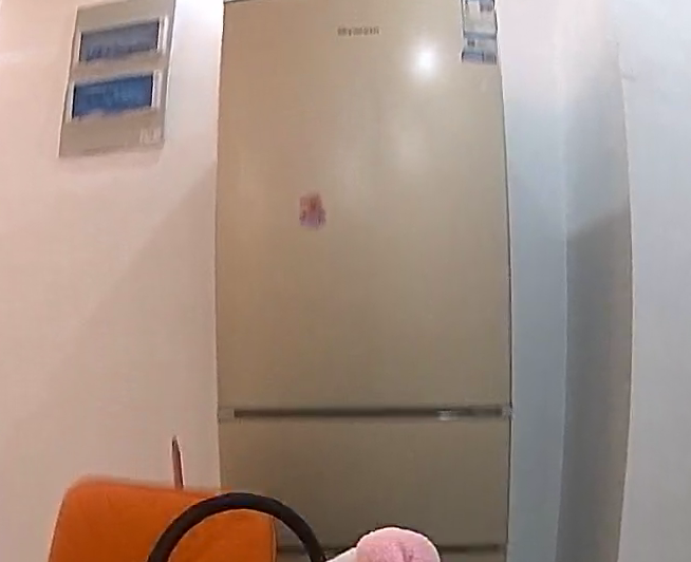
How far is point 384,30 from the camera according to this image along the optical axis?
1.187 meters

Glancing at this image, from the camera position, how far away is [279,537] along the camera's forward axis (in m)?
1.093

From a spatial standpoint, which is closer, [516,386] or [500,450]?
[500,450]

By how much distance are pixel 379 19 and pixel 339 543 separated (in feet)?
3.232

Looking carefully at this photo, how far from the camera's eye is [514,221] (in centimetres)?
165.4

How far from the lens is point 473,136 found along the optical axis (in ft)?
3.795

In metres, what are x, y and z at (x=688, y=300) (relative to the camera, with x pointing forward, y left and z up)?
(1.172, -0.677, -0.006)

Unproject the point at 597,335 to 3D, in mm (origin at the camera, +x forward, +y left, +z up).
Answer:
(1378, -561, -103)

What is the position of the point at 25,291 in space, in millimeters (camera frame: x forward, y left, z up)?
(1710, 908, 17)

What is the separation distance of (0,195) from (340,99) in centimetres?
116.0

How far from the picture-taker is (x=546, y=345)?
161.7cm

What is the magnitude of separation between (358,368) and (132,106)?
3.634ft

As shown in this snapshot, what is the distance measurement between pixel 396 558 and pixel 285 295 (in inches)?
40.65

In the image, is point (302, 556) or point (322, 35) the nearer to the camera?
point (302, 556)

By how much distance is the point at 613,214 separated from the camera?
1299 millimetres

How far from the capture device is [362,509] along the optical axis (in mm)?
1090

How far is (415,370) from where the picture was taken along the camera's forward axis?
111.3 centimetres

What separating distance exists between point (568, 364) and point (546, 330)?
10.8 cm

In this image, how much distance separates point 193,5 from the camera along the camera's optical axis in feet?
5.807

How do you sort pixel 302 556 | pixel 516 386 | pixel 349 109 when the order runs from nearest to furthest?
pixel 302 556, pixel 349 109, pixel 516 386

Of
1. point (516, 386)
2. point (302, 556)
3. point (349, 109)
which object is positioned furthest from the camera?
point (516, 386)

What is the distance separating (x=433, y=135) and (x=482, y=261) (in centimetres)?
24.6

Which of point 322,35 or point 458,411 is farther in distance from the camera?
point 322,35
